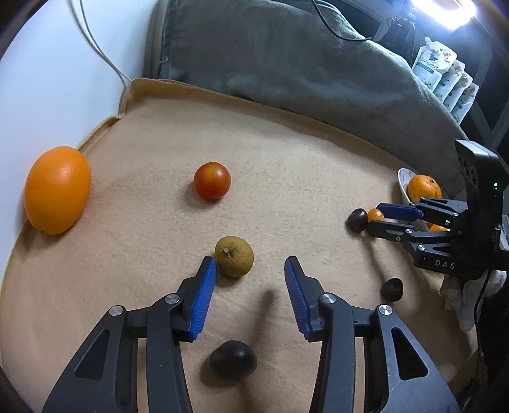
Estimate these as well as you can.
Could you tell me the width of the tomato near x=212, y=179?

Approx. 3 cm

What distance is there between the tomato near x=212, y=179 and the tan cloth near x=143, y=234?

Approx. 7 cm

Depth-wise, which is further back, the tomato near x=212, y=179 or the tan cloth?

The tomato

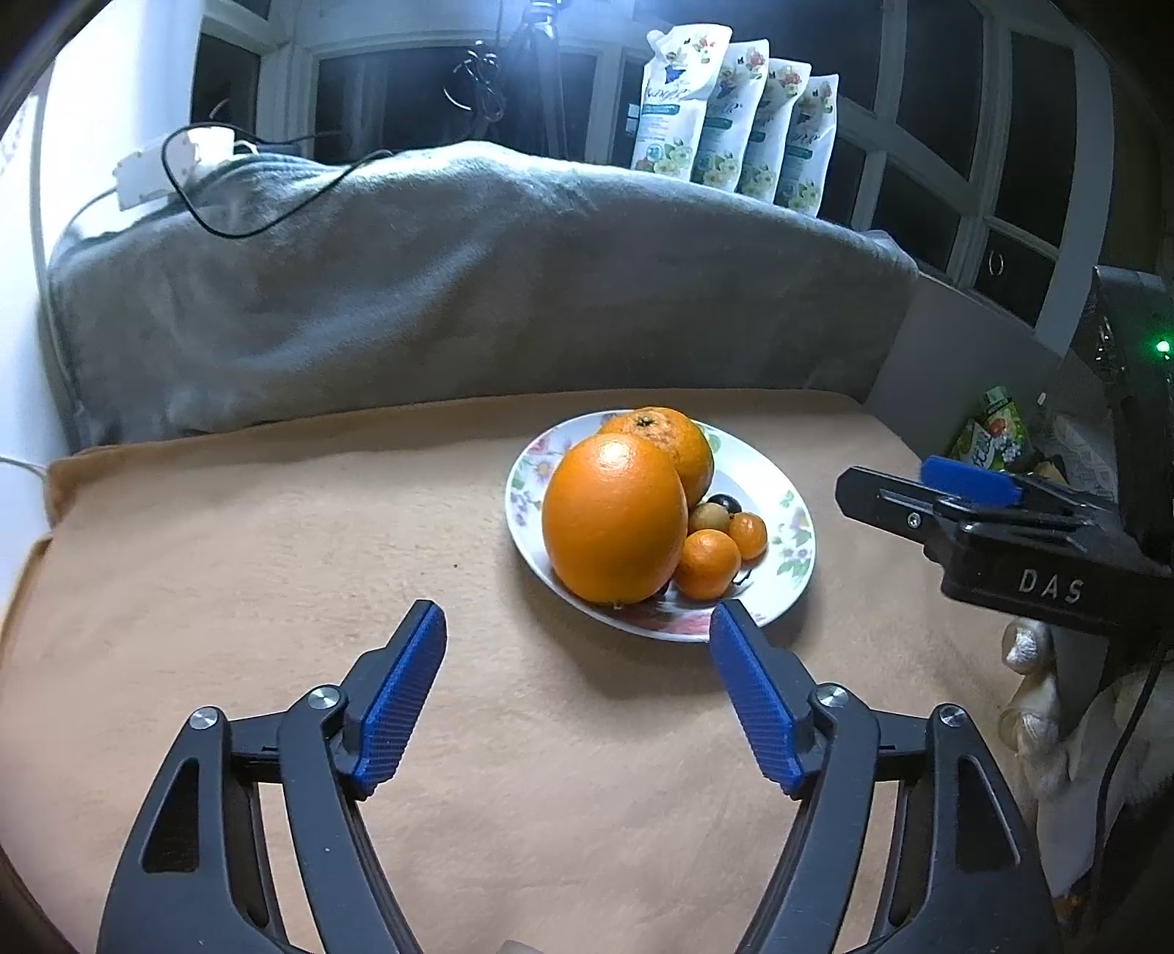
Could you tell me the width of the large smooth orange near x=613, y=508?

Approx. 6 cm

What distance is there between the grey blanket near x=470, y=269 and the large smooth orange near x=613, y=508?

Approx. 18 cm

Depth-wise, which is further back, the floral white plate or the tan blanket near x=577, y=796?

The floral white plate

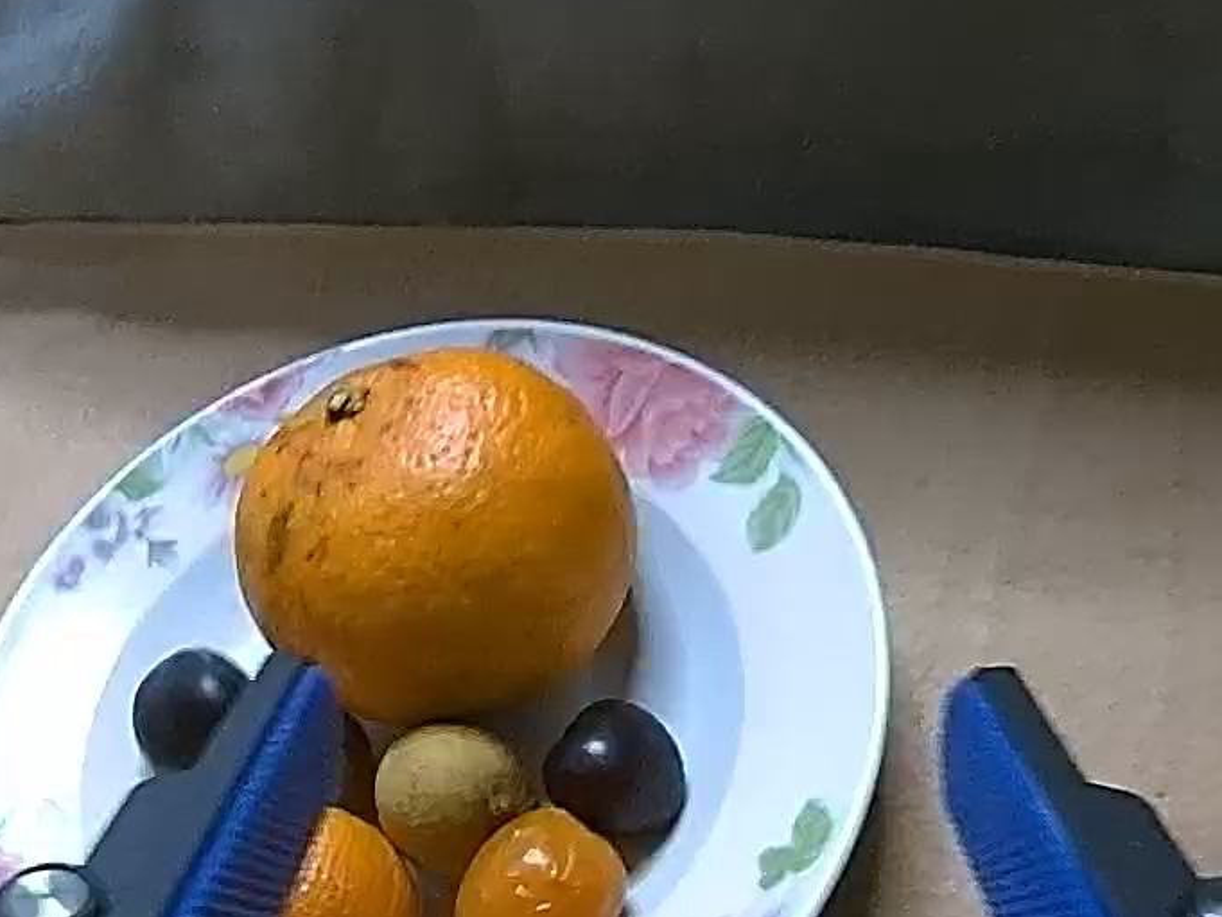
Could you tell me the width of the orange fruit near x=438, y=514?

Approx. 7 cm

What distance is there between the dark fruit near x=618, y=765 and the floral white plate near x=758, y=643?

Approx. 3 cm

